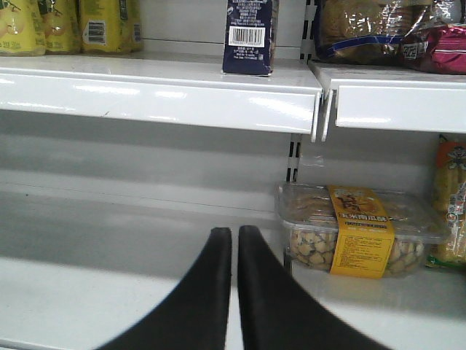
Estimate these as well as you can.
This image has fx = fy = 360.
Operator: To get the snack bag near (361,32) straight ahead of the gripper, up or down in its camera view?
Robot: up
Operator: How far must the fingertips go to be at the yellow label near (366,232)? Round it.
Robot: approximately 41 cm
Operator: lateral offset of the snack bag near (361,32) from the gripper fingers? Round it.
Robot: right by 17 cm
